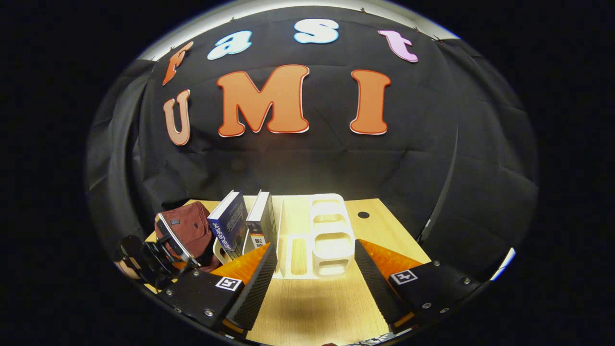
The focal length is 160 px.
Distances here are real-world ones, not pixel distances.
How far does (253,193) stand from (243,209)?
306mm

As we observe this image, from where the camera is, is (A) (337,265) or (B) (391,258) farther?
(A) (337,265)

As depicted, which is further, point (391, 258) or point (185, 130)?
point (185, 130)

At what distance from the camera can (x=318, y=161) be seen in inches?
25.38

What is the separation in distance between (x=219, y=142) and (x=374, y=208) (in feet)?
2.65

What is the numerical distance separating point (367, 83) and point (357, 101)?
0.10 metres

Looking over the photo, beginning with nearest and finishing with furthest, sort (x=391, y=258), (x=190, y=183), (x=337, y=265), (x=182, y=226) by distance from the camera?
(x=391, y=258)
(x=337, y=265)
(x=182, y=226)
(x=190, y=183)

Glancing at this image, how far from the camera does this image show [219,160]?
62.1cm

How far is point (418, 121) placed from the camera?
1.760 feet

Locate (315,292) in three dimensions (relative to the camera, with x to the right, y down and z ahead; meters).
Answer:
(0.021, 0.357, 0.306)

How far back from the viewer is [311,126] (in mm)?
558

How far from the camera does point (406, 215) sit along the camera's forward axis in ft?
2.68

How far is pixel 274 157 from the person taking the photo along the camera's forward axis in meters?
0.63

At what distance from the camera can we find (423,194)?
74.4 centimetres

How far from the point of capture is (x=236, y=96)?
0.47 metres

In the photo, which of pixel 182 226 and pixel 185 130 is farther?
pixel 185 130

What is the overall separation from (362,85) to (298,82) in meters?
0.25

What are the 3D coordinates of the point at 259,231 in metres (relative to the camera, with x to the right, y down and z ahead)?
(-0.102, 0.130, 0.293)

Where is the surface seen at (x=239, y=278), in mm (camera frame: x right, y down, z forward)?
(-48, 81, 77)

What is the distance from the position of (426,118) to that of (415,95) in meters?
0.14

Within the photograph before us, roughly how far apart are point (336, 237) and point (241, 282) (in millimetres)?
320

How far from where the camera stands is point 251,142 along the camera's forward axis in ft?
1.90

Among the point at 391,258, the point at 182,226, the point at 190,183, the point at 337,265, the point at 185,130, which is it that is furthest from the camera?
the point at 190,183
